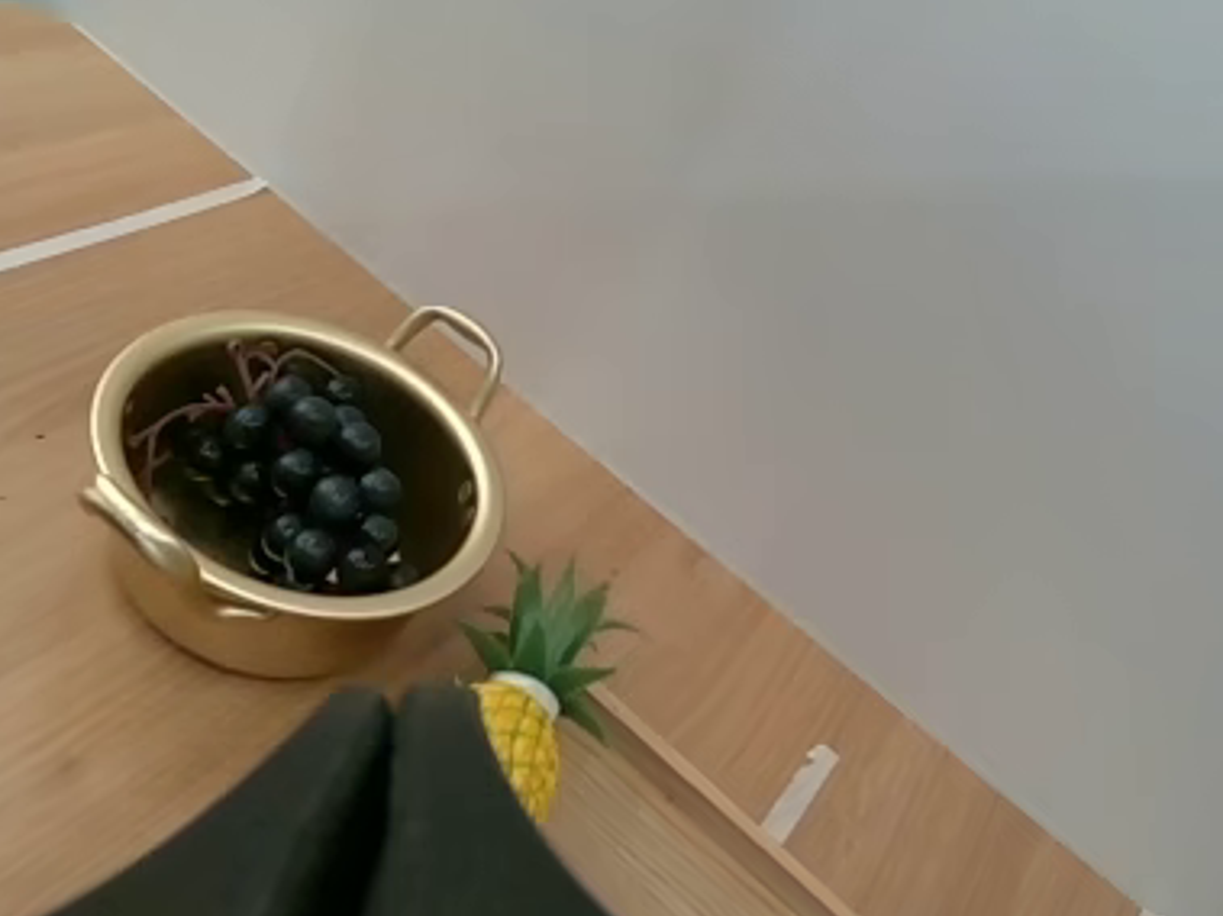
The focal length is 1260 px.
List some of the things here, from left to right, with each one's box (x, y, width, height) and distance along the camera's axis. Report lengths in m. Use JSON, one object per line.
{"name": "gold metal pot", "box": [81, 306, 422, 371], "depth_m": 0.431}
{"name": "yellow toy pineapple", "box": [461, 558, 171, 264], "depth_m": 0.470}

